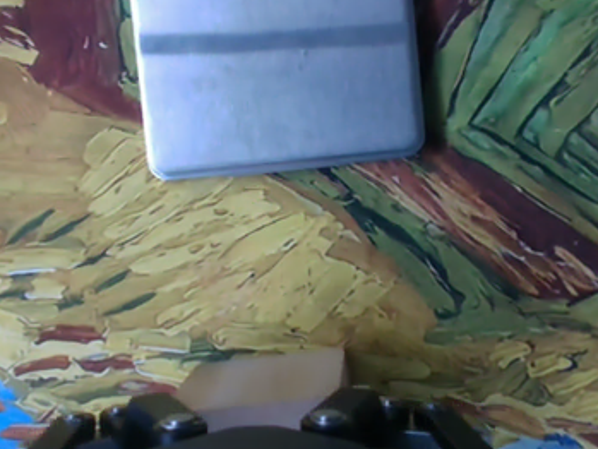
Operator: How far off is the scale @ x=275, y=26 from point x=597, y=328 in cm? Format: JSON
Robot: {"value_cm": 15.7}
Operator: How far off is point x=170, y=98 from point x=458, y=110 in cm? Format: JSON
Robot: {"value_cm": 10.4}
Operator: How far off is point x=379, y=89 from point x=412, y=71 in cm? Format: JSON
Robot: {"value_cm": 1.3}
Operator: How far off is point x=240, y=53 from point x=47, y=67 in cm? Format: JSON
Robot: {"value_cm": 7.8}
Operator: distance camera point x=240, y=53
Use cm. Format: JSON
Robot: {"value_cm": 27.3}
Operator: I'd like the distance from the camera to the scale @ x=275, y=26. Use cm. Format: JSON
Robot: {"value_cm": 27.1}
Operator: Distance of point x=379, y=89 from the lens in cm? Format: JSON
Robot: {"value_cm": 27.1}
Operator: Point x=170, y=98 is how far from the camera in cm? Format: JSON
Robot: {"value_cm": 27.7}
